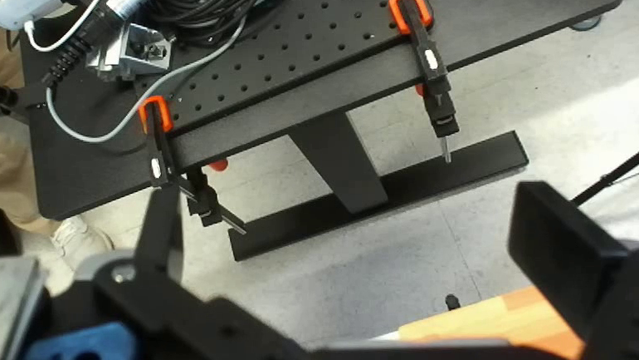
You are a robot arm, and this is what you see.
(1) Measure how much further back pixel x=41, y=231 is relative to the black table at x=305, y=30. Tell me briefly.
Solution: Around 65.2 cm, I think.
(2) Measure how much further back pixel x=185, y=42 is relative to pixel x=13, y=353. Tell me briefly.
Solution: Around 51.7 cm, I think.
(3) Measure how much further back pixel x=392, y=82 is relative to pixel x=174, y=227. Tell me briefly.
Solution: Around 42.4 cm, I think.
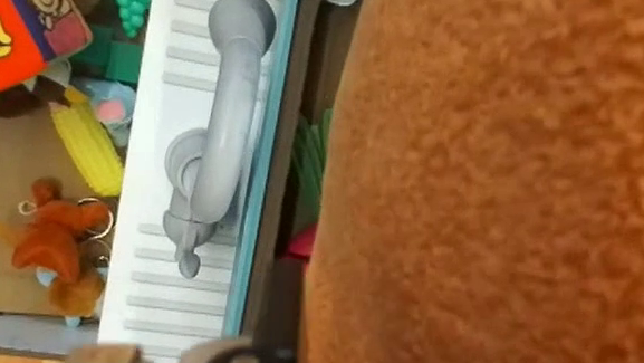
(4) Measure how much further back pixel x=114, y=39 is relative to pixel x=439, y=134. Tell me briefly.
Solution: Around 49.2 cm, I think.
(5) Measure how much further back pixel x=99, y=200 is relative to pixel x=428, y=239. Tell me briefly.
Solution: Around 51.0 cm, I think.
